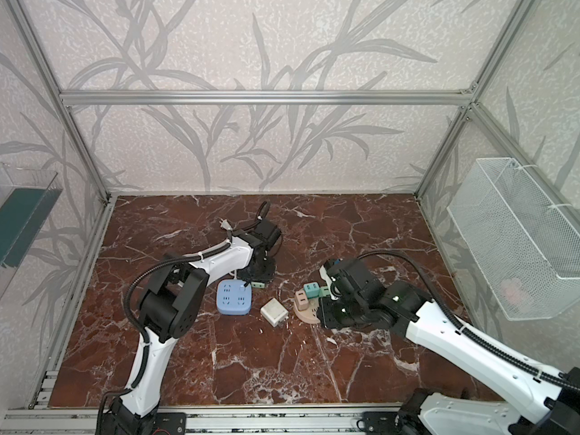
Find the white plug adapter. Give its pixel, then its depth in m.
(273, 310), 0.915 m
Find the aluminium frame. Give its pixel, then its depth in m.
(176, 432), 0.744 m
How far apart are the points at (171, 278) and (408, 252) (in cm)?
80.8
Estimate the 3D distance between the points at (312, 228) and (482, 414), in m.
0.70
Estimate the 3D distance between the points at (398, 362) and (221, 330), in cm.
47.0
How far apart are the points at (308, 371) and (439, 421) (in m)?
0.31
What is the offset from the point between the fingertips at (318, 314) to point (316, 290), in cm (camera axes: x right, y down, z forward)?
1.8, -3.5, 11.3
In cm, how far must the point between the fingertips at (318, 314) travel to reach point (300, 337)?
14.2
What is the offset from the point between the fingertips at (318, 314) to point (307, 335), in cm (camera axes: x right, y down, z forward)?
-0.6, 8.6, 11.3
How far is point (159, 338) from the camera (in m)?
0.57
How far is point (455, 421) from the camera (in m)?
0.57
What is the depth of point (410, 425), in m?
0.65
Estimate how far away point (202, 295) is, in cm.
57.4
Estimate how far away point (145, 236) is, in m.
1.12
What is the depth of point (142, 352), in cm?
60.1
